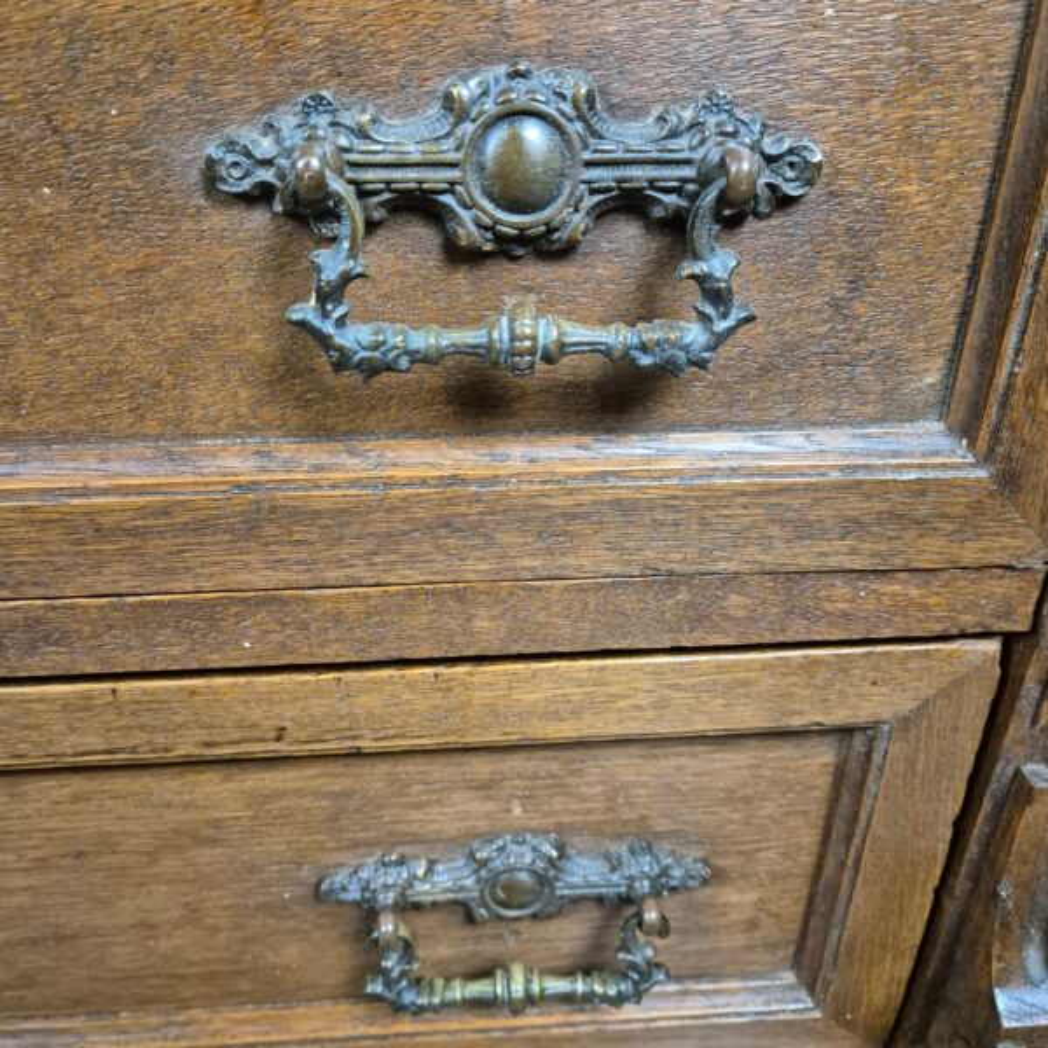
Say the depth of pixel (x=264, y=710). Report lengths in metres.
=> roughly 0.427m
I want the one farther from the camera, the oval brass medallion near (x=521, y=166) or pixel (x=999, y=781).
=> pixel (x=999, y=781)
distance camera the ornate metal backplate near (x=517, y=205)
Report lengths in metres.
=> roughly 0.363m
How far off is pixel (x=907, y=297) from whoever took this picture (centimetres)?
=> roughly 38.5cm
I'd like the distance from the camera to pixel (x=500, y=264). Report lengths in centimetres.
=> roughly 37.6cm
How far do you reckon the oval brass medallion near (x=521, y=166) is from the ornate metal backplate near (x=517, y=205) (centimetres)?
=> roughly 0.9cm
